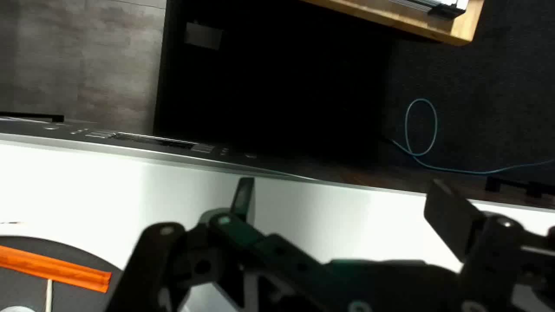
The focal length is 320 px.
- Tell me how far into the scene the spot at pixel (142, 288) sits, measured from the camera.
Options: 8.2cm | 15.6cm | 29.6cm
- 8.2cm
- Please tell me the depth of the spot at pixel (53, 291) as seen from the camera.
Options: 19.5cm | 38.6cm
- 38.6cm
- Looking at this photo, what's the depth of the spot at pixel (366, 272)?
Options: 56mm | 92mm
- 92mm
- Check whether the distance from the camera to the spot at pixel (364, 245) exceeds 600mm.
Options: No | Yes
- No
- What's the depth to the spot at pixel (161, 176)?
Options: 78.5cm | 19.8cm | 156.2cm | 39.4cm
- 39.4cm
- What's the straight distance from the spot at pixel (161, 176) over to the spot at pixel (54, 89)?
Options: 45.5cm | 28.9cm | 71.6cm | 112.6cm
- 112.6cm
